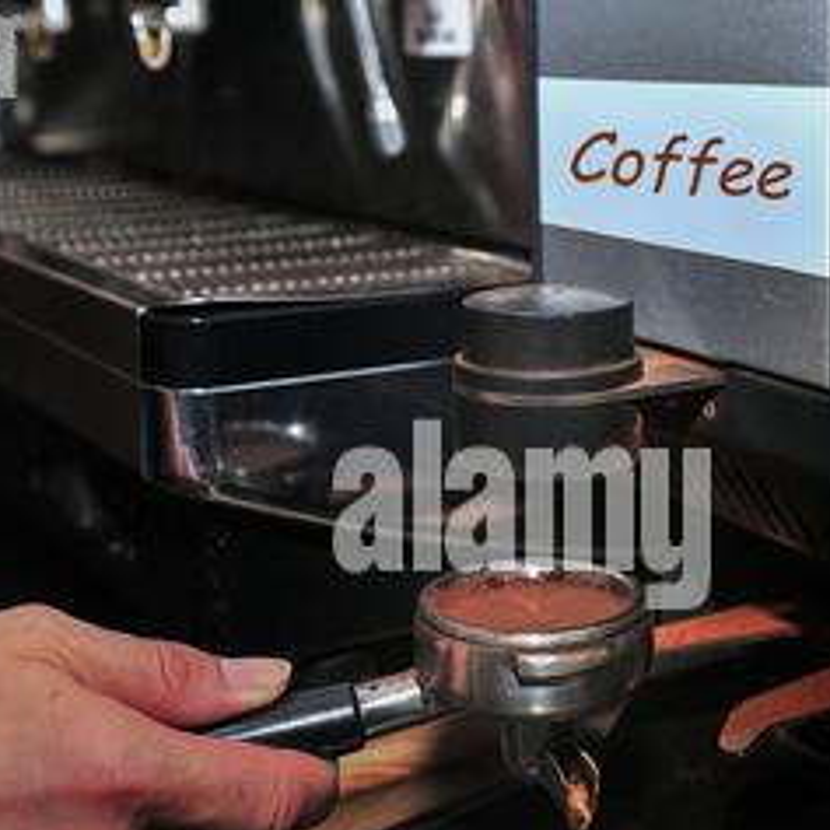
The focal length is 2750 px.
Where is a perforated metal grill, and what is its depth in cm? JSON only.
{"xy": [190, 236], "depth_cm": 121.9}
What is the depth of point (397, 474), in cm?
102.0
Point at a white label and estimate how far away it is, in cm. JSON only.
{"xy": [695, 166], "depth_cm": 90.0}
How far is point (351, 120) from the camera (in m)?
1.235
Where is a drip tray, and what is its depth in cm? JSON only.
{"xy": [113, 278], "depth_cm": 108.9}
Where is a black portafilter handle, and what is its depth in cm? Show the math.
Position in the image: (334, 719)
Edge pixels: (208, 733), (429, 702)
Apparent span = sqrt((429 - 208)^2 + (733 - 702)^2) = 223 px
True span ≈ 7.2 cm
Distance = focal length * true span / apparent span = 2750 * 7.2 / 223 = 88.8 cm
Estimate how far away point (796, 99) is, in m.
0.854
